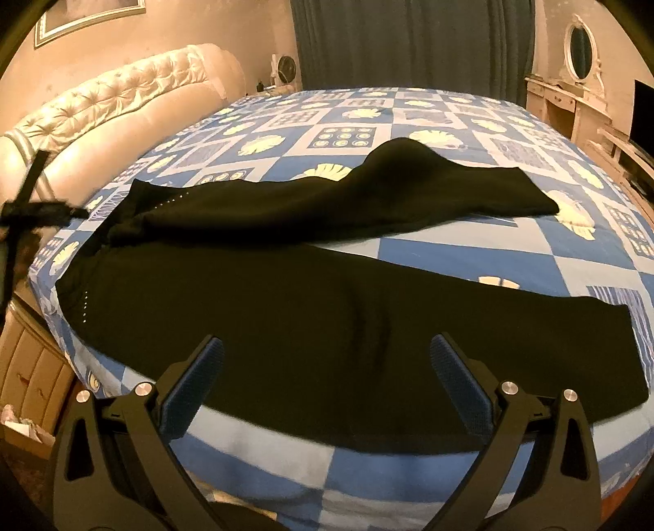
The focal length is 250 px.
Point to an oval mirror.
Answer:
[580,53]

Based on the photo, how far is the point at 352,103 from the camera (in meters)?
0.863

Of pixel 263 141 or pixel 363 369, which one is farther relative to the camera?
pixel 263 141

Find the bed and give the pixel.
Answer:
[429,253]

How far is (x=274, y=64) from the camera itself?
6.335 feet

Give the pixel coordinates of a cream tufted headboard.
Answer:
(106, 110)

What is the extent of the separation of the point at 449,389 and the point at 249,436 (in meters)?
0.140

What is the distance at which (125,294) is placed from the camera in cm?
25.7

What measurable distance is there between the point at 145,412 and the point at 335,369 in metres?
0.143

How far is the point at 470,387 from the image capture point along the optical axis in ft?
0.235

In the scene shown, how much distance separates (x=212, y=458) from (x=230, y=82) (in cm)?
192.2

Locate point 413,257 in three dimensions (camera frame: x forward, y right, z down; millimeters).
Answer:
(248, 87, -6)

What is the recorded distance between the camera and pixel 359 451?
13.0 centimetres

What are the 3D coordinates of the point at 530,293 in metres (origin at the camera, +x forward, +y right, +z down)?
(0.189, 0.200, 0.029)

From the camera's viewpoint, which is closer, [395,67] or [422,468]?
[422,468]

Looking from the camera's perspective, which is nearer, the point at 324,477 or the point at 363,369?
the point at 324,477

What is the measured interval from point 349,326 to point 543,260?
241 millimetres

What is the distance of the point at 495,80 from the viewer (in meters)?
1.745

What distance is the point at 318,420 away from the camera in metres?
0.150

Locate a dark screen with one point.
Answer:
(643, 110)

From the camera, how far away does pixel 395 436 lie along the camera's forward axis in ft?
0.439
